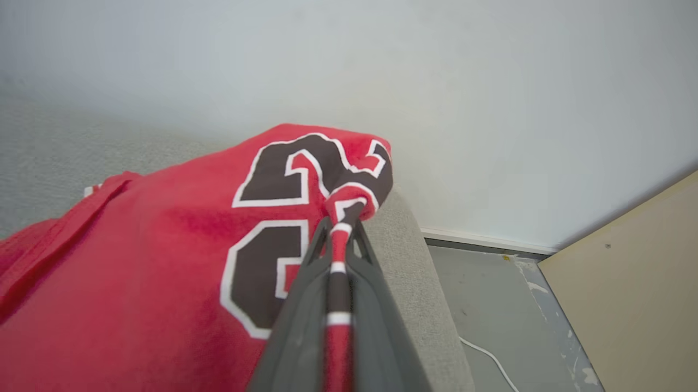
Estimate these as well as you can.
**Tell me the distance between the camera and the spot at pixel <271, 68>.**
13.8 inches from the camera.

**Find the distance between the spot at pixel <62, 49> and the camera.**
Somewhere near 12.1 inches.

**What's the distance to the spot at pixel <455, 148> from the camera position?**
I'd say 18.5 inches.

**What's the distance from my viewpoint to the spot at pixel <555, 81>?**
The depth is 15.3 inches.

